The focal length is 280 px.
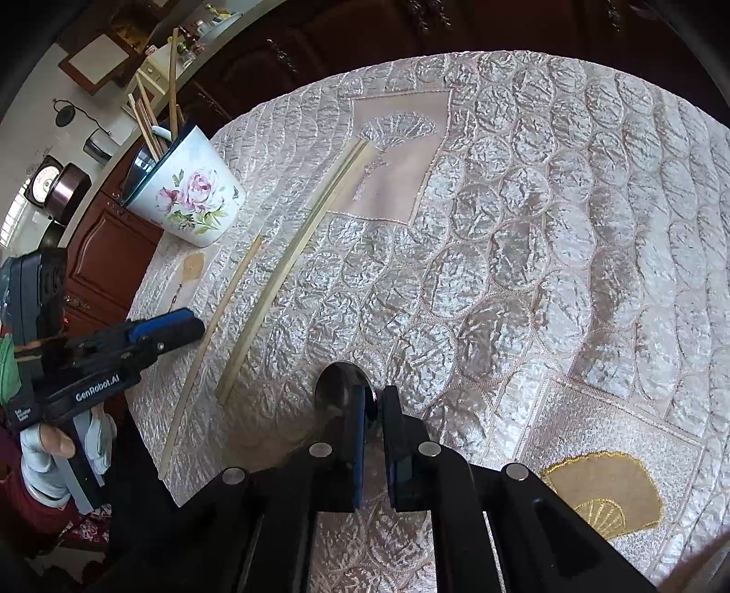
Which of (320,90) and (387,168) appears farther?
(320,90)

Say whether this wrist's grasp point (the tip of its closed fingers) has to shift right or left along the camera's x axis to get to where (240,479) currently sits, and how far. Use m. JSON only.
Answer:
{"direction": "left", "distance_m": 0.037}

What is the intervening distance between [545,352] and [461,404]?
43 mm

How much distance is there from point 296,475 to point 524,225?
153mm

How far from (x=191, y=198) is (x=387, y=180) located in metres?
0.195

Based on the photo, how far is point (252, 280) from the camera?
20.5 centimetres

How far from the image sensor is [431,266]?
0.144 m

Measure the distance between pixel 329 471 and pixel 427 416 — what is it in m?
0.055

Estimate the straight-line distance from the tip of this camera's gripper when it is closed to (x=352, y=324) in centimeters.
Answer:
4.4

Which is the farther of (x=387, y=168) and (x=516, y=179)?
(x=387, y=168)

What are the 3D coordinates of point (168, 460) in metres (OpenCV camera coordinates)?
(-0.176, 0.121, 0.180)

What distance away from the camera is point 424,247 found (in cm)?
15.1

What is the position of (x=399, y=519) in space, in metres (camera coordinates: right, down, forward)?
(0.013, 0.083, 0.098)

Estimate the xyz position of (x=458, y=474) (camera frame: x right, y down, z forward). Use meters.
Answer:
(0.025, 0.041, 0.067)

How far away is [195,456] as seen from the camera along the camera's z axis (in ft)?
0.548

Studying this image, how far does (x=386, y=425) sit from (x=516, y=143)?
0.188 m

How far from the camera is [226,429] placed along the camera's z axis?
16.3 centimetres

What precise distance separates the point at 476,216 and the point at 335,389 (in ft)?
0.396

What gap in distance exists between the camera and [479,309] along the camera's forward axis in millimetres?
124

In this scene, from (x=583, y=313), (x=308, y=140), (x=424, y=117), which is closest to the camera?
(x=583, y=313)

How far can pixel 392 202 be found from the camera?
171 millimetres

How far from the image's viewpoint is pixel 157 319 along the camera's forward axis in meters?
0.184

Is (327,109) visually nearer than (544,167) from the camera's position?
No

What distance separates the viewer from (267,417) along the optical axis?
153mm

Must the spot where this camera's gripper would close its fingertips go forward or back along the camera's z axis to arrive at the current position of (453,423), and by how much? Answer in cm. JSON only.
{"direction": "back", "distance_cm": 2.2}

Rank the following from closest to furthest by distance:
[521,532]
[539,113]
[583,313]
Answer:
[521,532] → [583,313] → [539,113]

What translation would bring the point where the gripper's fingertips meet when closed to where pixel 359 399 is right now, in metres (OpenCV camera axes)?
(-0.005, -0.007, -0.021)
